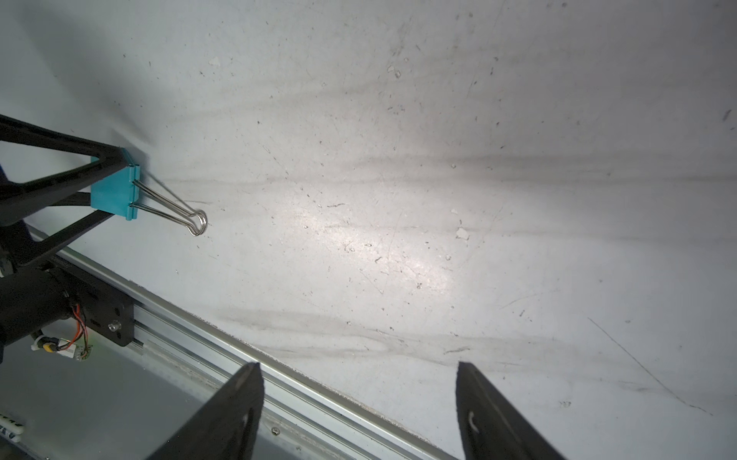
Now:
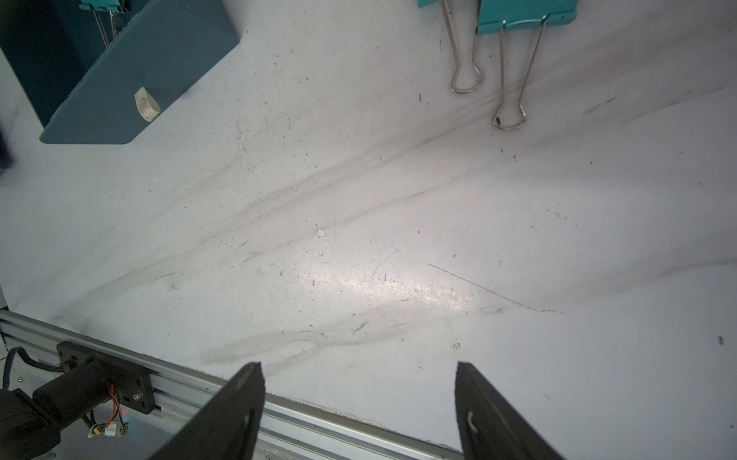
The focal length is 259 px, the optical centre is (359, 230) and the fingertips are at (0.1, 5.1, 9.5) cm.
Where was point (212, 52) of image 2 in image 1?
out of view
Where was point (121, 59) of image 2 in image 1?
out of view
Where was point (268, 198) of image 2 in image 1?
[403, 161]
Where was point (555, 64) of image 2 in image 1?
out of view
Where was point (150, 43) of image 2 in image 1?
out of view
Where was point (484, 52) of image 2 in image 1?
out of view
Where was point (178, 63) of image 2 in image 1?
out of view
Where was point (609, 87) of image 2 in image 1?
out of view
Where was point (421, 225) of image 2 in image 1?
[608, 275]
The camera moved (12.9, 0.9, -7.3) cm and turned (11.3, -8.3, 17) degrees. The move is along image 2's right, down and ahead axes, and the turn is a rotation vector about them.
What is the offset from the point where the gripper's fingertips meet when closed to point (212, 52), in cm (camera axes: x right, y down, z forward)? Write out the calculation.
Match in image 1: out of view, so can't triangulate
Estimated depth ≈ 21.4 cm
Right of the camera ≈ -12.2 cm
Down from the camera ≈ -13.8 cm
Offset = (right, down, depth) - fingertips = (-12.2, -13.8, 21.4) - (0.1, 5.1, 9.5) = (-12.3, -18.9, 11.9) cm
Between the fingers? no
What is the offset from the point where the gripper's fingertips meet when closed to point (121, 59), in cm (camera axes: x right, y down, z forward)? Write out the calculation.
Match in image 1: out of view, so can't triangulate
Estimated depth ≈ 18.5 cm
Right of the camera ≈ -17.1 cm
Down from the camera ≈ -11.4 cm
Offset = (right, down, depth) - fingertips = (-17.1, -11.4, 18.5) - (0.1, 5.1, 9.5) = (-17.2, -16.5, 9.0) cm
Between the fingers? no
